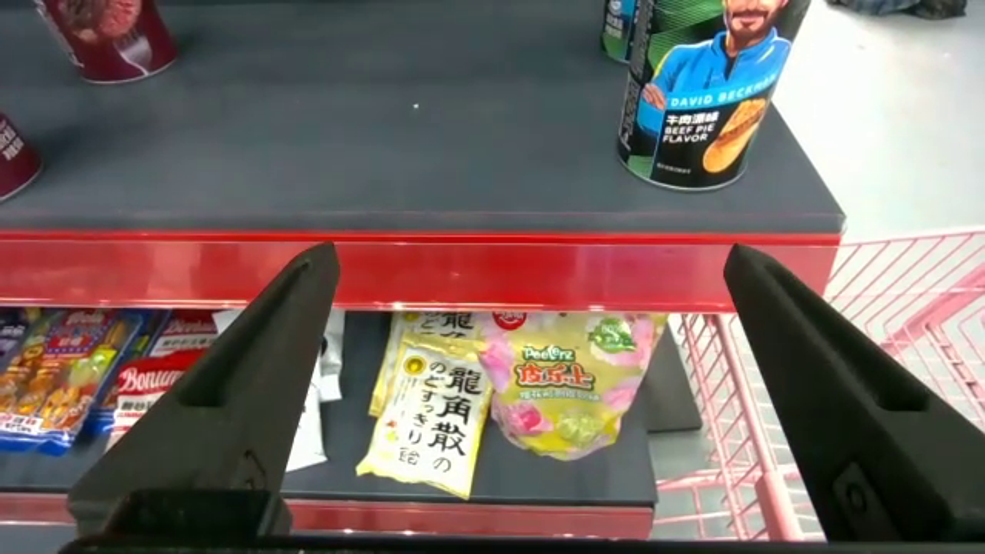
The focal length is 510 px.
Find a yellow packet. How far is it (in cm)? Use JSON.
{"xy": [433, 416], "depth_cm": 58.9}
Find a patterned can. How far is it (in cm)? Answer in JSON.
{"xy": [713, 43], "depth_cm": 19.5}
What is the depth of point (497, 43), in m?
0.37
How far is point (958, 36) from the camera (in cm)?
243.1
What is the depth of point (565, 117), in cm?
29.2
